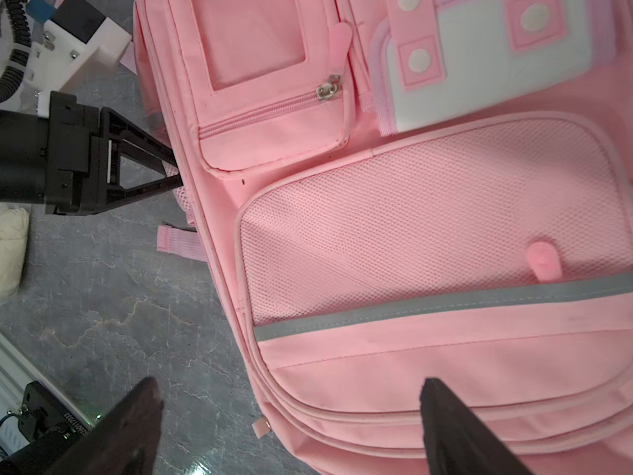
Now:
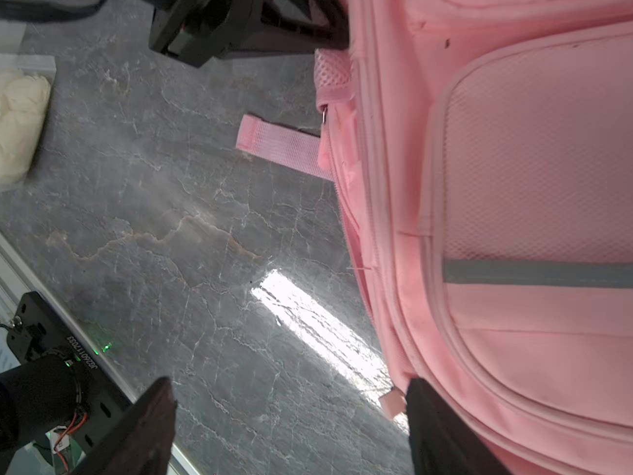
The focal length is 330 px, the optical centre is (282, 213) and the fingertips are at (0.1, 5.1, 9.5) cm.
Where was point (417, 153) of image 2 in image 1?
[233, 258]
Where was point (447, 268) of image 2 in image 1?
[255, 332]
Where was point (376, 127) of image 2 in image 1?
[209, 245]
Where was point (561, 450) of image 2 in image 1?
[351, 436]
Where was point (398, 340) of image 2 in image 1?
[255, 380]
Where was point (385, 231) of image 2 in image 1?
[229, 310]
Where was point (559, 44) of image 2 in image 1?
[292, 181]
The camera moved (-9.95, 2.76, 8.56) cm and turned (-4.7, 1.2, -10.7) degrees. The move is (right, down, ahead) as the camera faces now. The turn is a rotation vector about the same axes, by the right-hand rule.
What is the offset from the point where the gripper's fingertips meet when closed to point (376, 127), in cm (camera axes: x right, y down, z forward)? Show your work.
Same point in image 1: (209, 245)
Lens distortion: small
Corrected for the turn = (209, 245) rotated by (4.7, -1.2, 10.7) degrees = (200, 203)
Parallax in x = 200 − 376 = -176 px
Pixels from centre = 200 − 282 = -82 px
Depth = (focal length × move right − pixels from centre × move ahead) / parallax = (330 × (-9.95) − (-82) × 8.56) / (-176) = (-3283.5 − (-701.92)) / (-176) = -2581.58 / (-176) = 14.7 cm
Right of the camera ≈ 4.2 cm
Down from the camera ≈ -3.6 cm
Offset = (right, down, depth) − fingertips = (4.2, -3.6, 14.7) − (0.1, 5.1, 9.5) = (4.1, -8.7, 5.2) cm
Between the fingers? no
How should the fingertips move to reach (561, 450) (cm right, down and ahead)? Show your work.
Same point in image 1: (351, 436)
Lens distortion: small
Corrected for the turn = (351, 436) rotated by (4.7, -1.2, 10.7) degrees = (303, 406)
Parallax in x = 303 − 561 = -258 px
Pixels from centre = 303 − 282 = 21 px
Depth = (focal length × move right − pixels from centre × move ahead) / parallax = (330 × (-9.95) − 21 × 8.56) / (-258) = (-3283.5 − 179.76) / (-258) = -3463.26 / (-258) = 13.4 cm
Right of the camera ≈ 11.4 cm
Down from the camera ≈ 9.0 cm
Offset = (right, down, depth) − fingertips = (11.4, 9.0, 13.4) − (0.1, 5.1, 9.5) = (11.3, 3.9, 3.9) cm
Between the fingers? no
